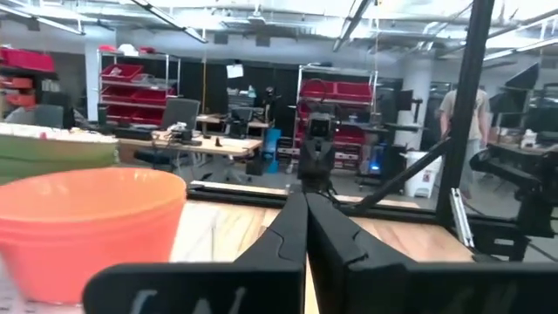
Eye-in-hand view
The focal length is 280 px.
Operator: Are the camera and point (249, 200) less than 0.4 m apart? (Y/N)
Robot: N
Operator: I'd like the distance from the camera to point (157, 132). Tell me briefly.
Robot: Around 2.51 m.
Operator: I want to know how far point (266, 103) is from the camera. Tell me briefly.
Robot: Close to 5.01 m.
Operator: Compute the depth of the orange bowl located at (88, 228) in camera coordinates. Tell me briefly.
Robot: Approximately 0.15 m.
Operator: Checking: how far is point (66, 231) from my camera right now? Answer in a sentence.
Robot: It's 0.15 m away.
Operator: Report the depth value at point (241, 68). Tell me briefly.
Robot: 4.99 m or so.
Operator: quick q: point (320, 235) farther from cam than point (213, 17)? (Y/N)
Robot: N
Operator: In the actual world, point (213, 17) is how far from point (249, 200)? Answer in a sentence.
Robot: It comes to 5.08 m.
